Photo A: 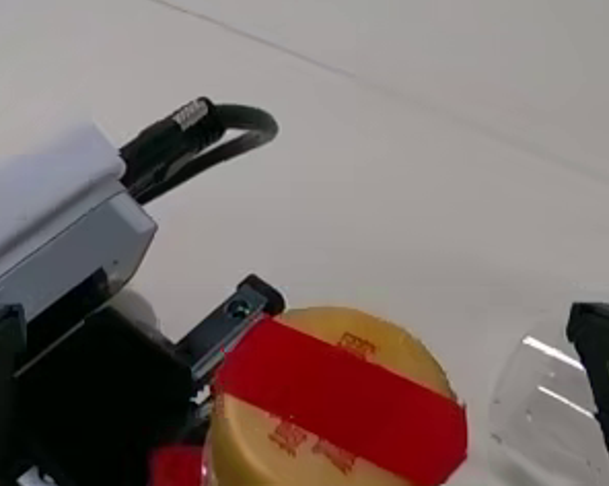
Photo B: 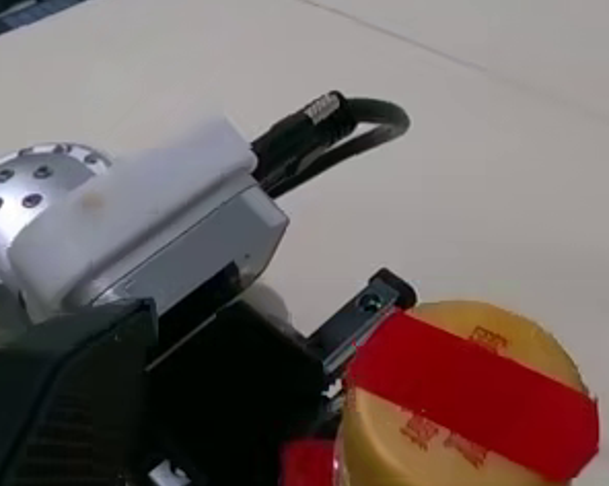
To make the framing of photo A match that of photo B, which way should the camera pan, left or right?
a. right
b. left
b
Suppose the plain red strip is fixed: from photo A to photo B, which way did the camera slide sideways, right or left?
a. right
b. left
b
